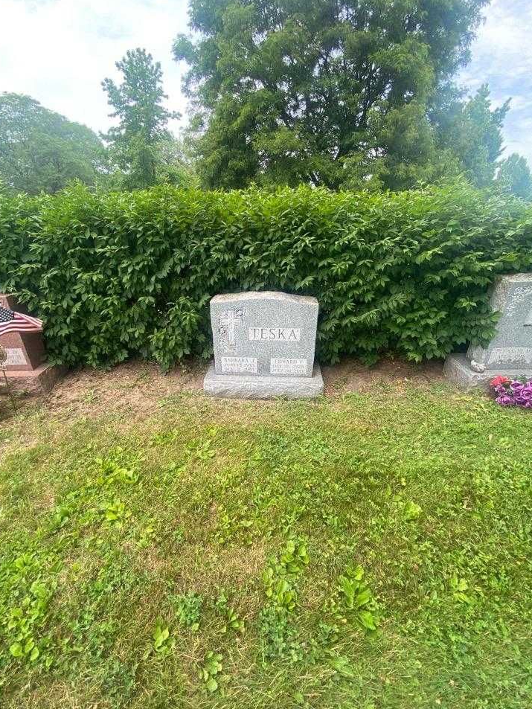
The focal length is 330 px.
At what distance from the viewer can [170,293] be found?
395 cm

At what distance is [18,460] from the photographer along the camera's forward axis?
2732 millimetres

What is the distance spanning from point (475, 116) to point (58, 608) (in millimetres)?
16613

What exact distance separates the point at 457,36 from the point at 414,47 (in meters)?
2.47

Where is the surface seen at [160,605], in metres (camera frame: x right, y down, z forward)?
(-0.59, 1.40, 1.76)

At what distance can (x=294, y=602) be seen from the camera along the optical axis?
1763 millimetres

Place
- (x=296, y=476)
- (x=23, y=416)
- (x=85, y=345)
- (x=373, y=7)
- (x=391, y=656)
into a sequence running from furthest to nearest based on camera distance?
(x=373, y=7), (x=85, y=345), (x=23, y=416), (x=296, y=476), (x=391, y=656)

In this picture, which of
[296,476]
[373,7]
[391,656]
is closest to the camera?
[391,656]

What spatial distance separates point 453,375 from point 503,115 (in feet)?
68.2

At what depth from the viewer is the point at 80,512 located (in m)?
2.27

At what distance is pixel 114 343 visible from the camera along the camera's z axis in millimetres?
4123

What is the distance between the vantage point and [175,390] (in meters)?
3.81

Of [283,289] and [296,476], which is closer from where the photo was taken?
[296,476]

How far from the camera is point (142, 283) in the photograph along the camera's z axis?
3.83 m

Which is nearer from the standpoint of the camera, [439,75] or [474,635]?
[474,635]

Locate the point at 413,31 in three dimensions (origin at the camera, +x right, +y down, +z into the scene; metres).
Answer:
(4.62, -10.11, 10.60)

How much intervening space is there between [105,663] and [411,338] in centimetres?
390

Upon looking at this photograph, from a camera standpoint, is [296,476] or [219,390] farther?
[219,390]

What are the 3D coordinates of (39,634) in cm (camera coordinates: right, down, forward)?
(-118, 146, 164)

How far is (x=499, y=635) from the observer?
5.35 ft

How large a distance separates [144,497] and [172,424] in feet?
2.94

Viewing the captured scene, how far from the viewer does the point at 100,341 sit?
13.2 feet

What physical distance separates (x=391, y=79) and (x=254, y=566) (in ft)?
46.0
